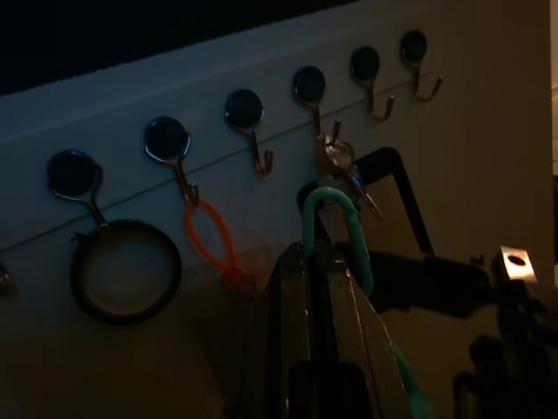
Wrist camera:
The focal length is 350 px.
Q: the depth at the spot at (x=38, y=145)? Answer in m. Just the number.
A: 0.132
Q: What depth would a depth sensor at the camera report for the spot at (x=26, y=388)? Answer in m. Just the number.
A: 0.137
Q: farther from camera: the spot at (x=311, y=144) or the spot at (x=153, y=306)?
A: spot at (x=311, y=144)
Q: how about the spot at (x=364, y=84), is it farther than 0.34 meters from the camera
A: no
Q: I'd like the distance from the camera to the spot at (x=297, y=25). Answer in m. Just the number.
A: 0.172
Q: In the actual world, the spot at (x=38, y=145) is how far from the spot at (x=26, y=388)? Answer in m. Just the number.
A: 0.097
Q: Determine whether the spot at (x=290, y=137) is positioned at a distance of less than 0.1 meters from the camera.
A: no
